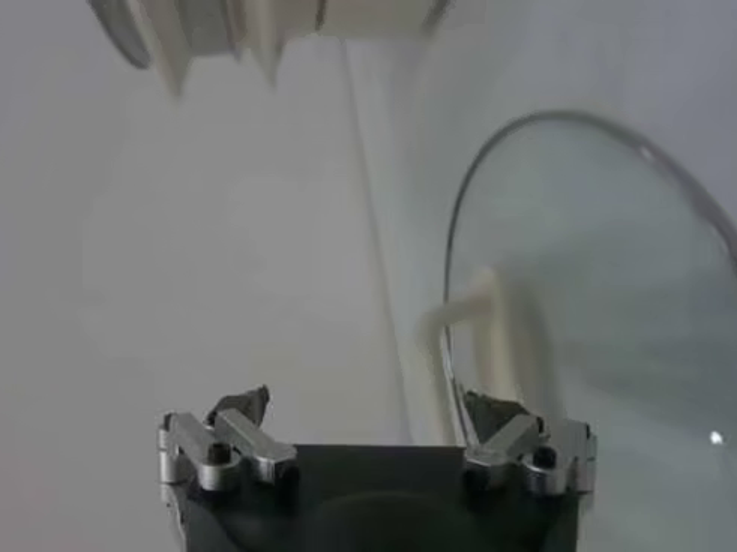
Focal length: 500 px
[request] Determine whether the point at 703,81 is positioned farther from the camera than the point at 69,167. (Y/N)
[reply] N.
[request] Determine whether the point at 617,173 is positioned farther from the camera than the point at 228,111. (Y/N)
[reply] N.
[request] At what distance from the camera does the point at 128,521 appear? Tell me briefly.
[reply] Roughly 55.2 centimetres.
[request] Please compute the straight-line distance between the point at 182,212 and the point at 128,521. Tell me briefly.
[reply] Close to 37.5 centimetres.
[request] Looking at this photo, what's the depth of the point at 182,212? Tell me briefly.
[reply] I'd say 63.2 centimetres.
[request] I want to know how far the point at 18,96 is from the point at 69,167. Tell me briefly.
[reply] About 11.9 centimetres apart.
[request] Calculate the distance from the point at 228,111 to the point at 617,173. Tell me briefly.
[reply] Roughly 57.5 centimetres in a straight line.
